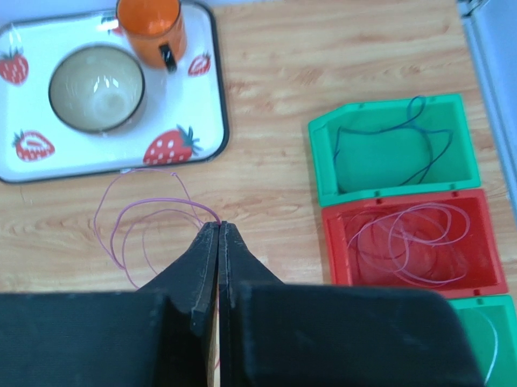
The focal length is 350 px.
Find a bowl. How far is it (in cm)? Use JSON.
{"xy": [98, 78], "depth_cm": 49.8}
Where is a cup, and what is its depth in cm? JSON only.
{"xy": [151, 19], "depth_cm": 49.1}
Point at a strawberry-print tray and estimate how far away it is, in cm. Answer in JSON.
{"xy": [41, 151], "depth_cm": 51.6}
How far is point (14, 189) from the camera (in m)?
0.51
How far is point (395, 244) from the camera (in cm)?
46.8
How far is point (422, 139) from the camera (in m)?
0.50
